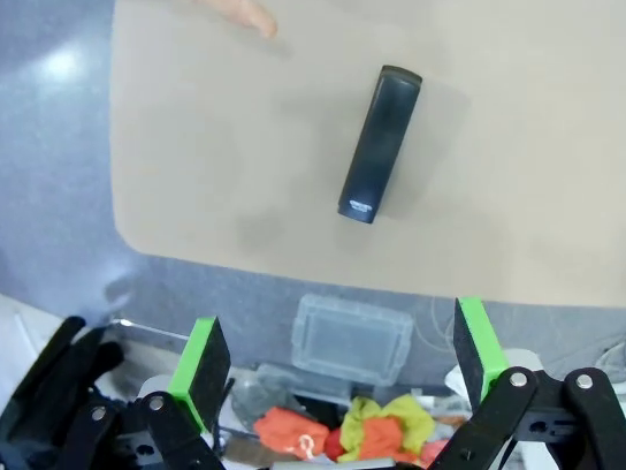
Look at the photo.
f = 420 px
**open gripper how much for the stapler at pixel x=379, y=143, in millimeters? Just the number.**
29

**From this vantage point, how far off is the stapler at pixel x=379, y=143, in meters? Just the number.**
0.287

